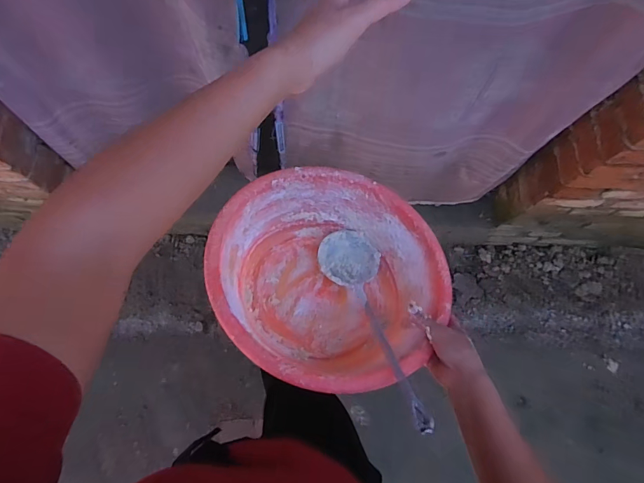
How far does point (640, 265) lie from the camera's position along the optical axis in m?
1.510

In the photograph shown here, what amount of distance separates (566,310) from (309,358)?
1.273m

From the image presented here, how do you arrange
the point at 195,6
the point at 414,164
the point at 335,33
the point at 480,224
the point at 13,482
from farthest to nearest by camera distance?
the point at 480,224 → the point at 414,164 → the point at 195,6 → the point at 335,33 → the point at 13,482

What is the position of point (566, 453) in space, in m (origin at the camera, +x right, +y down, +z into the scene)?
(0.833, 0.724, 1.380)

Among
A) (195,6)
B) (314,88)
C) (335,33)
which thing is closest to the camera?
(335,33)

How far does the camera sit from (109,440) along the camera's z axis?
4.221 ft

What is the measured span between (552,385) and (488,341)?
0.263 metres

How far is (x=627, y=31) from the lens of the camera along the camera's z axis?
2.304 ft

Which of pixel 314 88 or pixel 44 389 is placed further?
pixel 314 88

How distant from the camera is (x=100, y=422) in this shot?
130.3 centimetres

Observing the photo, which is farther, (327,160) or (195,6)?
(327,160)

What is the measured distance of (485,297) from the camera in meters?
1.484

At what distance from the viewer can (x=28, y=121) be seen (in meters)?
0.905

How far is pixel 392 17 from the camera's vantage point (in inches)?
25.28

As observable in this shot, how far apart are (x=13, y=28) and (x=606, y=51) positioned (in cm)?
111.5

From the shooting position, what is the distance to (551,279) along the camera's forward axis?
4.880 feet

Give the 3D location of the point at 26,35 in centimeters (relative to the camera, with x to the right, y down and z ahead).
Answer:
(-58.7, -40.9, 74.5)

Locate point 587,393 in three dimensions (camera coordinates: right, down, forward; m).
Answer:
(0.939, 0.539, 1.436)

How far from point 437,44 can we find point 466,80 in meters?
0.098

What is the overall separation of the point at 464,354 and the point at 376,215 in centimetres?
29.0

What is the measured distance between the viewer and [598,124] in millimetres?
874

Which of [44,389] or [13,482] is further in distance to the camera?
[44,389]

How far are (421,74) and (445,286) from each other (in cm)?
40.5
